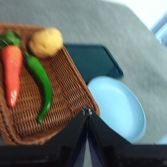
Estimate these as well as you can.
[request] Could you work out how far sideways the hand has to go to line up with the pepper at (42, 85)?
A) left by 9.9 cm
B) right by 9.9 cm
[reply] A) left by 9.9 cm
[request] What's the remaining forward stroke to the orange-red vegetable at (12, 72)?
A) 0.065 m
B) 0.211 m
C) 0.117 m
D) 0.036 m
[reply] B) 0.211 m
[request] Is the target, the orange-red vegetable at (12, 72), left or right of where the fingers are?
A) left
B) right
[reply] A) left
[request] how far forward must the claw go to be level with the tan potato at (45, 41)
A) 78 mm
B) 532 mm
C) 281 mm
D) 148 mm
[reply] C) 281 mm
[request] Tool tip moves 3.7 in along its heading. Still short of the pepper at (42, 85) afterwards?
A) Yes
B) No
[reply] A) Yes
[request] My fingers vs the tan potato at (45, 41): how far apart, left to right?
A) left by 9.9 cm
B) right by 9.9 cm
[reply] A) left by 9.9 cm
